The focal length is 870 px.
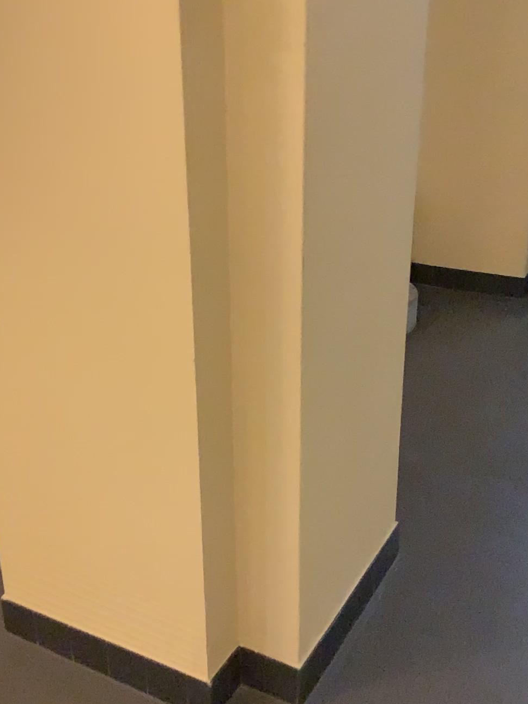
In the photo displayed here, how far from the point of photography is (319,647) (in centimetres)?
188

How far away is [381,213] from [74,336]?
645mm

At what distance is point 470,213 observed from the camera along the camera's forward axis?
12.6 feet

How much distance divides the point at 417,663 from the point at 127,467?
795 mm

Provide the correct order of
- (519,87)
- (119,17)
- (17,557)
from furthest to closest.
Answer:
(519,87)
(17,557)
(119,17)

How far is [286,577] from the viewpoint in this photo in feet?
5.48

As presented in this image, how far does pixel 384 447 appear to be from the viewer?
200 centimetres

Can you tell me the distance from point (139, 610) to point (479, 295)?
8.54 ft

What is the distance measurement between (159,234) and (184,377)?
25 cm

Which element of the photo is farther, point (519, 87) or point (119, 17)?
point (519, 87)

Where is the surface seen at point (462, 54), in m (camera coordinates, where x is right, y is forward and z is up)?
(0.80, 3.54, 1.20)

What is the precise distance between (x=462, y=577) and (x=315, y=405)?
81 cm

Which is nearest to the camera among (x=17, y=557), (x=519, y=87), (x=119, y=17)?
(x=119, y=17)

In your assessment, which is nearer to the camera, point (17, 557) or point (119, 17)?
point (119, 17)

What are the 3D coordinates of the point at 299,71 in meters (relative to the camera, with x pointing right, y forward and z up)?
(0.05, 1.31, 0.42)

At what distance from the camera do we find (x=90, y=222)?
1.42 meters

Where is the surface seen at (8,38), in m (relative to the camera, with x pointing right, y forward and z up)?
(-0.41, 1.36, 0.50)

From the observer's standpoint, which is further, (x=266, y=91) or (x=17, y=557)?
(x=17, y=557)

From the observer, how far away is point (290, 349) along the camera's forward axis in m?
1.49

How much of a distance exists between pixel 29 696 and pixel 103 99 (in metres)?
1.23

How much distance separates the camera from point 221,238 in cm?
143

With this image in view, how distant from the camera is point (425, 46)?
3555 millimetres

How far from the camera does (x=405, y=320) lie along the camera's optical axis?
221 centimetres
